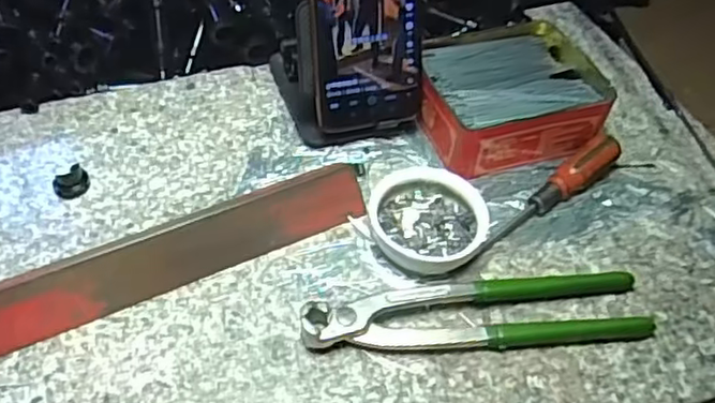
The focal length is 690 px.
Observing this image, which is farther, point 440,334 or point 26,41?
point 26,41

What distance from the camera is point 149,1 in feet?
1.753

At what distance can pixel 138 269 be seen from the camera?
409 millimetres

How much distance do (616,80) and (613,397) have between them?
0.950 ft

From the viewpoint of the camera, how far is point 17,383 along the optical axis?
371mm

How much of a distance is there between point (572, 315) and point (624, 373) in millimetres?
41

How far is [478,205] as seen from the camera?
45.1cm

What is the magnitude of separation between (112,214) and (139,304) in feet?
0.245

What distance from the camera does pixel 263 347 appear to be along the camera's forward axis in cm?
39.9

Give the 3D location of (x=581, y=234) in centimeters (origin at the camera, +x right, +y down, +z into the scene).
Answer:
(14.7, 2.1, 47.6)

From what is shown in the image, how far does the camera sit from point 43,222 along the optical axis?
44.3 cm

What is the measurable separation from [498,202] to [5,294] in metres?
0.318

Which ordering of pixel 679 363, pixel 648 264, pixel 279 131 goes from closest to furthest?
pixel 679 363 → pixel 648 264 → pixel 279 131

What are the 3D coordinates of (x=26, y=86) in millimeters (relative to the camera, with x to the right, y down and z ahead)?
(-256, -89, 509)

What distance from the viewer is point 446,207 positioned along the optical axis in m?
0.467

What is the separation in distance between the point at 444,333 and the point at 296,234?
0.365ft

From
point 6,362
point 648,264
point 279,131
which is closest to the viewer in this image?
point 6,362

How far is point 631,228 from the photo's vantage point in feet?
1.589

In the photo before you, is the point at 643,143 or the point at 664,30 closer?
the point at 643,143

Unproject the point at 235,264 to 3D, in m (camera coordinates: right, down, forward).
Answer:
(-0.077, 0.039, 0.434)

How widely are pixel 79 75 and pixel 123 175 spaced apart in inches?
3.92

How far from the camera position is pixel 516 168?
51.1cm

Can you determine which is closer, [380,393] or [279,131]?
[380,393]
